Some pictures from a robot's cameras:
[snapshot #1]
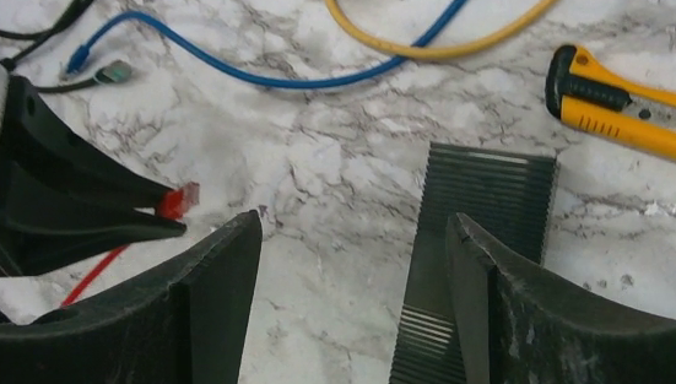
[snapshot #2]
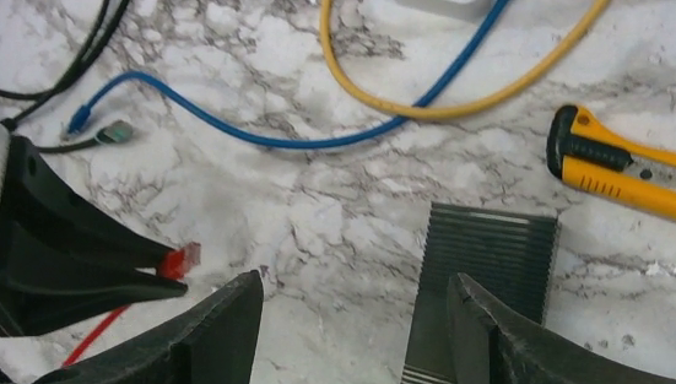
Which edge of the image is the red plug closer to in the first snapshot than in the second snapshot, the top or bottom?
top
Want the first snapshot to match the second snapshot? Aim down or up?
up
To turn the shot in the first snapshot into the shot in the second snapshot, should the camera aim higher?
yes
